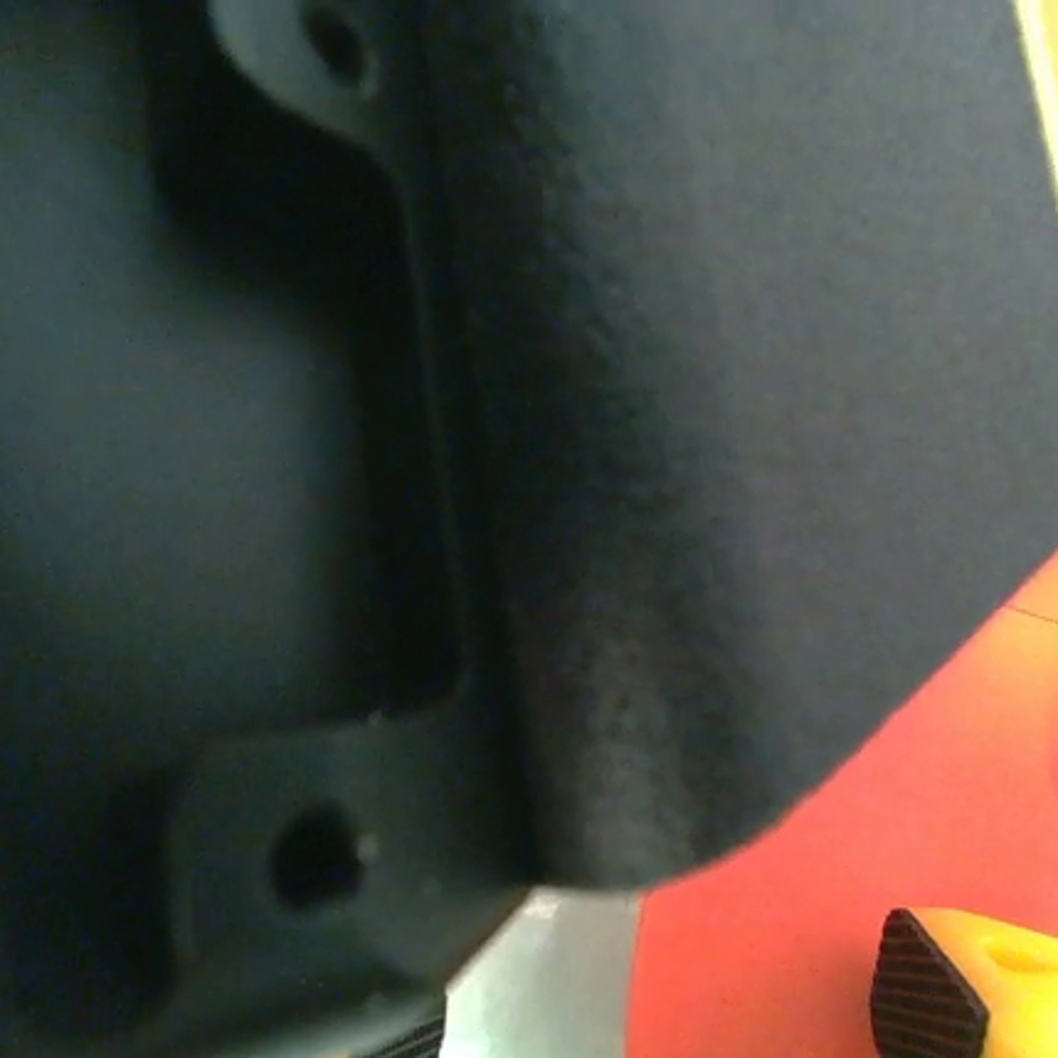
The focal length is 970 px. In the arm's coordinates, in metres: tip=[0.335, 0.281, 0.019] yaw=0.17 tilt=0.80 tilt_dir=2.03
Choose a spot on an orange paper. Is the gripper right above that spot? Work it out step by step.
Orange paper: pixel (1056, 716)
Spot straight below the gripper: (675, 958)
Gap right in the image ≈ 0.038 m
Gap up in the image ≈ 0.023 m
Image right, in the arm's axes = (cos(yaw), sin(yaw)) = (cos(0.17), sin(0.17)) = (0.986, 0.169)
Image up, in the arm's axes = (-sin(yaw), cos(yaw)) = (-0.169, 0.986)
Move = gap right * image right + gap up * image up = 0.038 * (0.986, 0.169) + 0.023 * (-0.169, 0.986) = (0.034, 0.029) m
New position = tip + move = (0.335, 0.281) + (0.034, 0.029) = (0.369, 0.310) m
Distance to move = sqrt(0.034^2 + 0.029^2) = 0.045 m
Lined up (within 0.02 m)? 0.045 >= 0.02, so no
